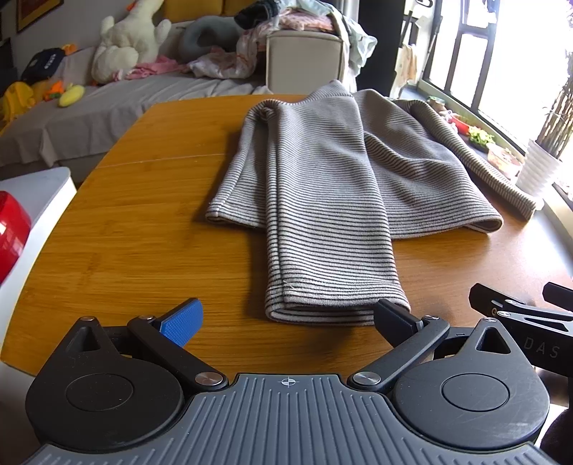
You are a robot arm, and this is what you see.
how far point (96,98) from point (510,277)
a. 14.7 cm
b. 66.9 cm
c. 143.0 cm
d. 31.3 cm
c.
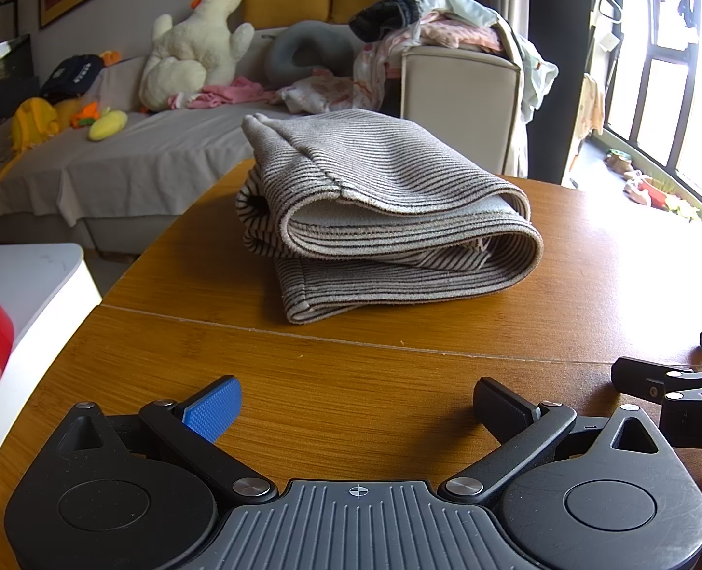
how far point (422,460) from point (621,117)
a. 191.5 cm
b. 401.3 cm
b.
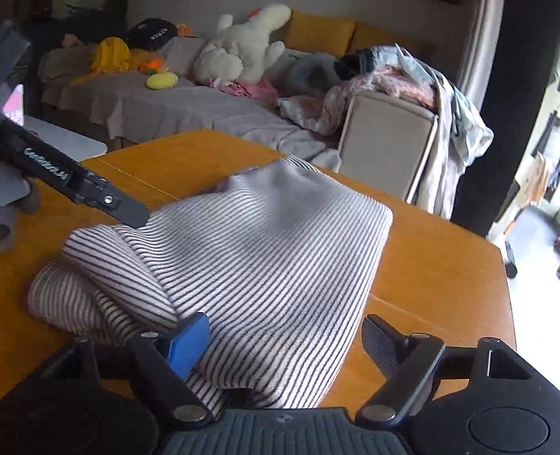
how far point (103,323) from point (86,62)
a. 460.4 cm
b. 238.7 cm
b.
